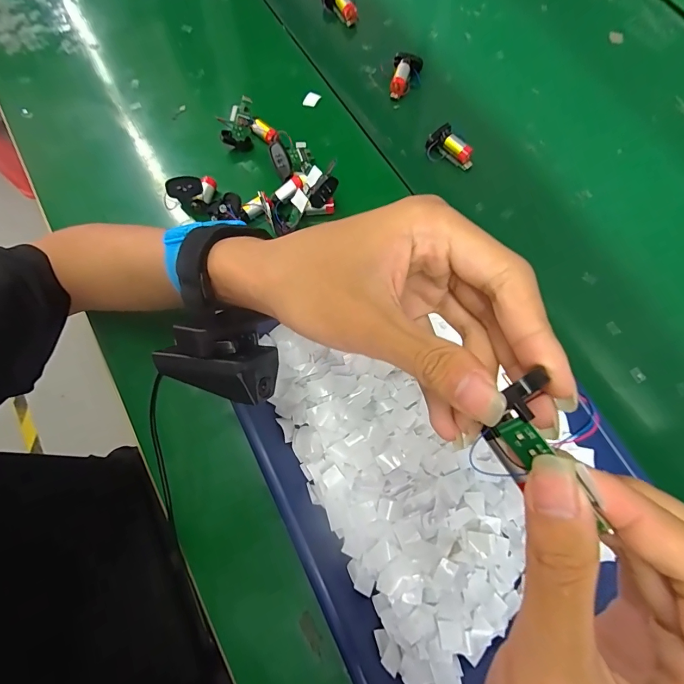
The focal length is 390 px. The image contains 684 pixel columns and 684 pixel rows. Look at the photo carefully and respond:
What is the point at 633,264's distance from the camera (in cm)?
37.8

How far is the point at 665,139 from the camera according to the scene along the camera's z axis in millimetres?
411

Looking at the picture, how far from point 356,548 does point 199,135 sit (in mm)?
456

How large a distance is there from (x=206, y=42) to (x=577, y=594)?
24.63 inches

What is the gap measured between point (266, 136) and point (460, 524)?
1.354 ft

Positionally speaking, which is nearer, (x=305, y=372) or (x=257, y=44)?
(x=305, y=372)

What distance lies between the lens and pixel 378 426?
322 millimetres

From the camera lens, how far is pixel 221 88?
18.16 inches

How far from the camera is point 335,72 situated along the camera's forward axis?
0.464 metres

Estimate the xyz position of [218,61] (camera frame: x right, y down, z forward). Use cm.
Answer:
(-14.9, -34.0, 47.5)

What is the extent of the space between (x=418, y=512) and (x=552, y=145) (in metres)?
0.398

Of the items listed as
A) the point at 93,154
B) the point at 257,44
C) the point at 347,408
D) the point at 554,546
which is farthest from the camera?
the point at 257,44

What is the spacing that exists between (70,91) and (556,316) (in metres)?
0.585

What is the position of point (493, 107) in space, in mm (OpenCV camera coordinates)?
(170, -263, 441)

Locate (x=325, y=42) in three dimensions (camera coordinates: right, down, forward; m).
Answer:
(-0.021, -0.386, 0.507)

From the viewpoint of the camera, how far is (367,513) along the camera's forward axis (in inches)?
12.09

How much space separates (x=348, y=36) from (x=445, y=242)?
488mm

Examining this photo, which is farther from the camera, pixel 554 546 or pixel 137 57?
pixel 137 57

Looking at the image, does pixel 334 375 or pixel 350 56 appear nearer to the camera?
pixel 334 375

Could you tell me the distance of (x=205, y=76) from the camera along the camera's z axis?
1.532 ft

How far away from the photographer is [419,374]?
14.8cm

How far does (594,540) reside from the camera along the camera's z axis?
0.118m

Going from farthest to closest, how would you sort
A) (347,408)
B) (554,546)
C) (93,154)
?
(93,154) → (347,408) → (554,546)
